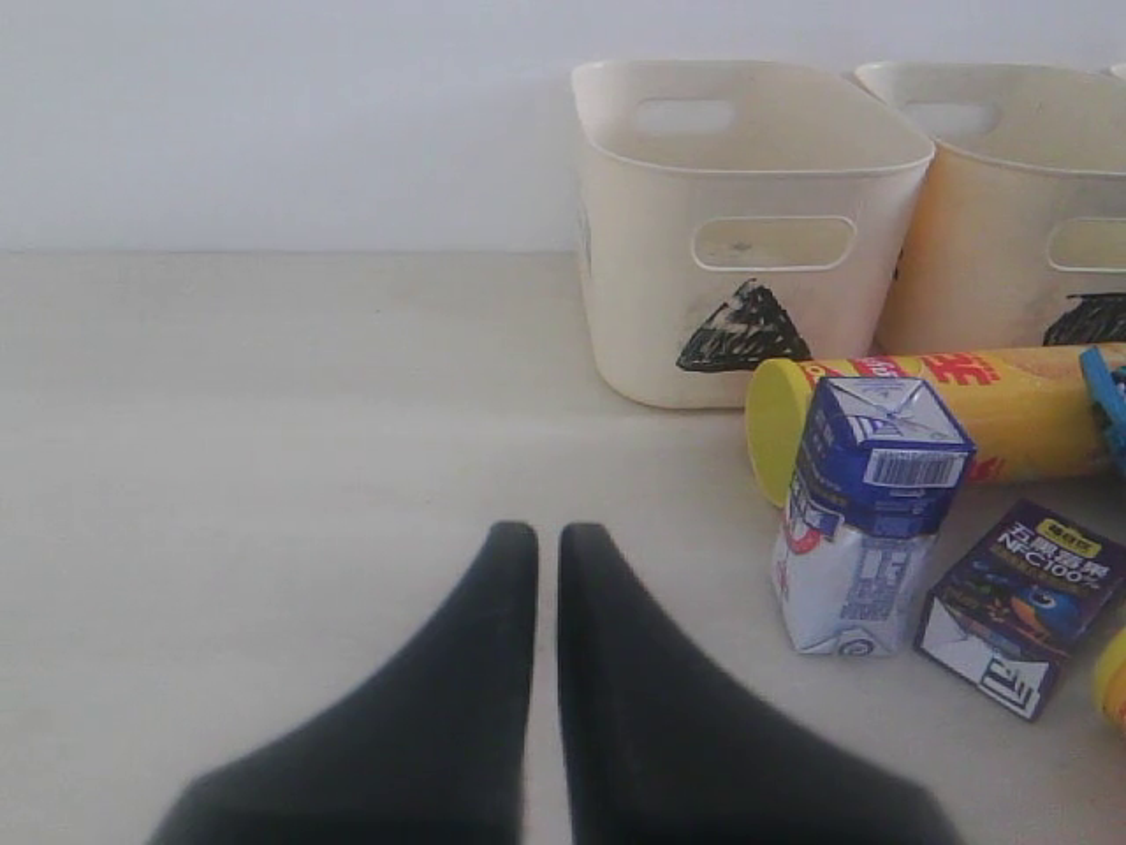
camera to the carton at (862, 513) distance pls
about 30.9 cm

